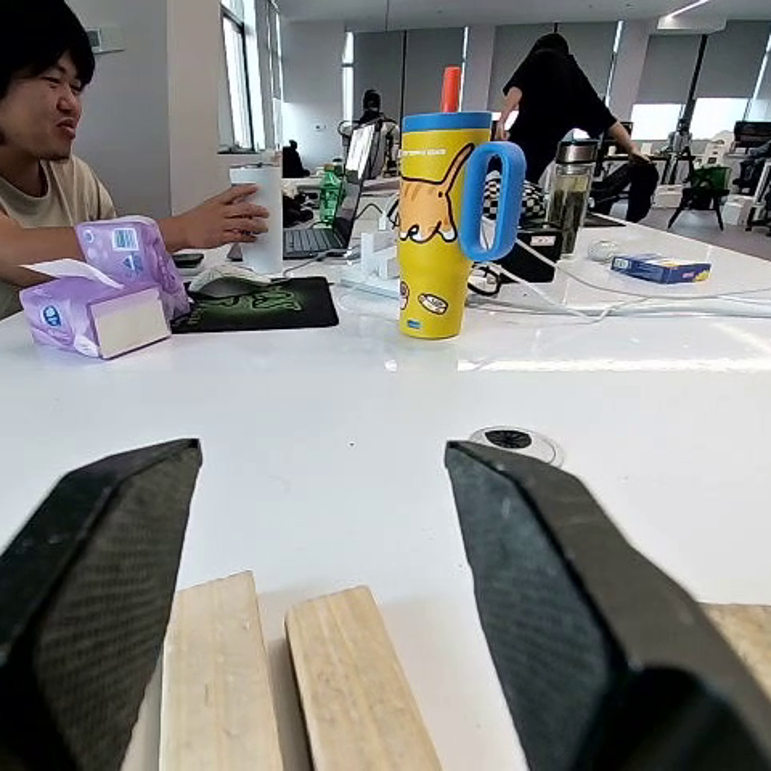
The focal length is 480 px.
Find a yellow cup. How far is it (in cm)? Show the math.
Location: (447, 153)
Edges: (401, 224), (516, 227)
Apparent size = √((516 - 401)² + (227 - 224)²) = 115 px
Real size ≈ 11.2 cm
Depth = focal length × real size / apparent size = 480 × 11.2 / 115 = 46.7 cm
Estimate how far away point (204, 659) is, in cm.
16.9
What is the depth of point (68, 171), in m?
0.904
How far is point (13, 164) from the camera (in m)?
0.827
